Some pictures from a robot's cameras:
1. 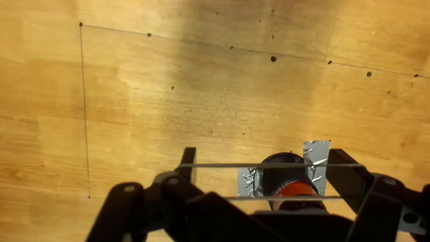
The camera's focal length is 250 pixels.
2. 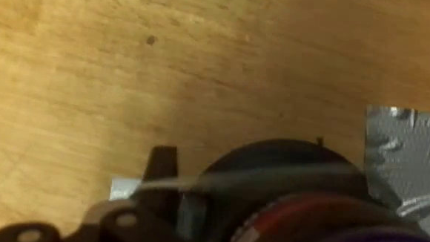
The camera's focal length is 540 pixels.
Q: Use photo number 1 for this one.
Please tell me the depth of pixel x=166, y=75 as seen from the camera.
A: 39.8 cm
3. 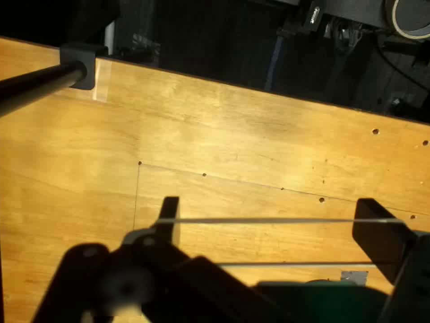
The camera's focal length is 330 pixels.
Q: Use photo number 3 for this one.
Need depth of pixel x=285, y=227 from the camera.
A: 56.2 cm
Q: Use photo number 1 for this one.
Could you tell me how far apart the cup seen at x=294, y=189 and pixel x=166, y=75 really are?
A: 26.4 cm
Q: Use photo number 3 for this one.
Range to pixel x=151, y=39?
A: 118.5 cm
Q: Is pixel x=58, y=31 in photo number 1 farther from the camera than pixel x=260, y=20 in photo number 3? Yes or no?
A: No
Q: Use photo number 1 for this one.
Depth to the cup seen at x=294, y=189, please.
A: 36.5 cm
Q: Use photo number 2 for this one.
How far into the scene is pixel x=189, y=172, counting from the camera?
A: 25.1 cm
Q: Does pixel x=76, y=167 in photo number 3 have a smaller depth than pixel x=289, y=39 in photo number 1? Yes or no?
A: No
